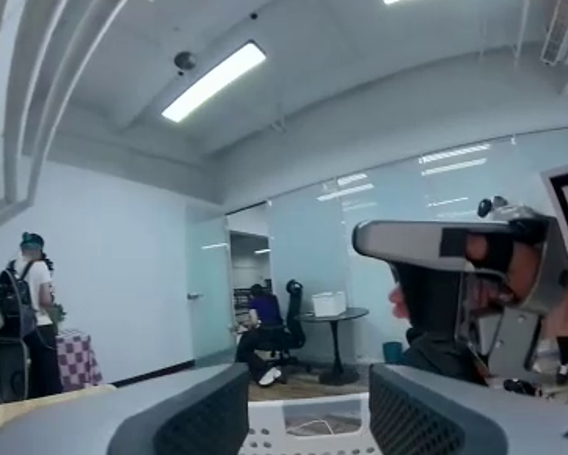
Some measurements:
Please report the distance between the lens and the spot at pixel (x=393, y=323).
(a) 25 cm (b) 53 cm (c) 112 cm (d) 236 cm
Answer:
(d)
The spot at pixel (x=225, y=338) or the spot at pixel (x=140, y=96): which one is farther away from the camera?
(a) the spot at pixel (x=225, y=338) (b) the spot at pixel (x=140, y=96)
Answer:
(a)
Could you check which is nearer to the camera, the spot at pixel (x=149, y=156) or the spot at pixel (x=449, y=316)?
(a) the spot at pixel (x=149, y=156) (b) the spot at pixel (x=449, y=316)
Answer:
(b)
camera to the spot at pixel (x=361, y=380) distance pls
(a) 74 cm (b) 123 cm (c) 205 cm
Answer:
(c)
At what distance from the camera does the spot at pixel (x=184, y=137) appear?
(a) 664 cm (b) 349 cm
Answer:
(b)
